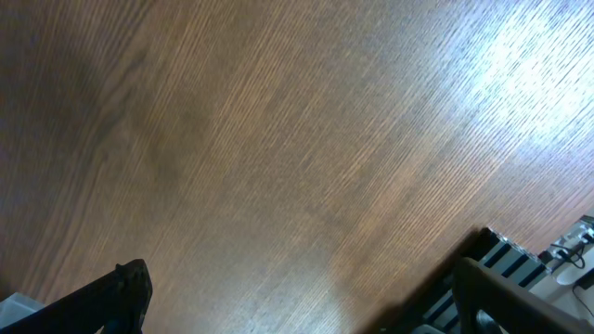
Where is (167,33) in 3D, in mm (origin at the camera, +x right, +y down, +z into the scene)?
(-94, -98, 223)

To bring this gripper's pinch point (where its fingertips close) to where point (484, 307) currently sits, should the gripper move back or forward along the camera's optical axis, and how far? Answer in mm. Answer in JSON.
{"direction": "back", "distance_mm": 21}

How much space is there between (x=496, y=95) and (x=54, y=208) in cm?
39.8

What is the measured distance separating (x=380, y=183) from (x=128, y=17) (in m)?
0.235

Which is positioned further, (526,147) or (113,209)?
(113,209)

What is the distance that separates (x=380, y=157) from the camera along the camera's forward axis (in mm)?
251

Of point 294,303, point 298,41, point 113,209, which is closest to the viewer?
point 298,41

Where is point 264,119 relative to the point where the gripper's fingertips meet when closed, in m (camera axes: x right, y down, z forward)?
(-0.024, -0.072, 0.148)

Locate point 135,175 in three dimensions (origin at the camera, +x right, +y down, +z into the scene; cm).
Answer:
(-14.1, 0.9, 26.7)

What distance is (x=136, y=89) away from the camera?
0.784ft

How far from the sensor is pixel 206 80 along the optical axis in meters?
0.234

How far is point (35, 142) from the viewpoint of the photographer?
0.852 ft

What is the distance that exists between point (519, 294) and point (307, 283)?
252 millimetres

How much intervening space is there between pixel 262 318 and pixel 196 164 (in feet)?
0.602

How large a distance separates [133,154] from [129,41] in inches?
3.63

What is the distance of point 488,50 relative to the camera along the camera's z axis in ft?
0.712

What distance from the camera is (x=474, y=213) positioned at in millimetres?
266

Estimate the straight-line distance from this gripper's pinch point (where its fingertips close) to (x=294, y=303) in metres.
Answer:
0.243

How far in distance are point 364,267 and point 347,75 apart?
18.1cm

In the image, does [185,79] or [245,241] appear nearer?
[185,79]

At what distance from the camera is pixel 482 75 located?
0.733 ft

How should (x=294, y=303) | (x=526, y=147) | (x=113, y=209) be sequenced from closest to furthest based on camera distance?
(x=526, y=147)
(x=113, y=209)
(x=294, y=303)

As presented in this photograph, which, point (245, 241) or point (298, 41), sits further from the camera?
point (245, 241)

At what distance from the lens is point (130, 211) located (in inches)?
11.05

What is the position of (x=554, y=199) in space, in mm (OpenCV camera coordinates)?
(225, 30, 258)

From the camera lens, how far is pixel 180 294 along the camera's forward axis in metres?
0.315

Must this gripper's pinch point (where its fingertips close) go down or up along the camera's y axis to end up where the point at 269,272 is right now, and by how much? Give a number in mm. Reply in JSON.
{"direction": "down", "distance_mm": 71}
